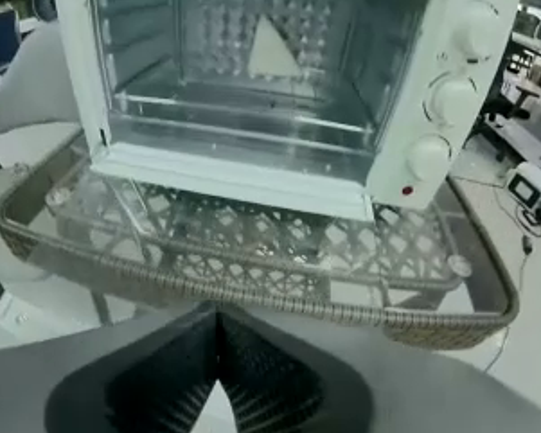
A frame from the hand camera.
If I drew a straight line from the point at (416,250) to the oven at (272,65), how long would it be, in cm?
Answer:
Around 31.8 cm
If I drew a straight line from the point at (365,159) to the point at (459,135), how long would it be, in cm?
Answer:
Around 10.6 cm
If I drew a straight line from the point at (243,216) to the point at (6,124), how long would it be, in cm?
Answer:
Around 79.3 cm
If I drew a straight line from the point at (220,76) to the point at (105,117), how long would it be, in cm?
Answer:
Around 25.6 cm
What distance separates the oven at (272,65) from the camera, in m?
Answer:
Around 0.368 m
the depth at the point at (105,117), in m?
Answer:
Around 0.267 m
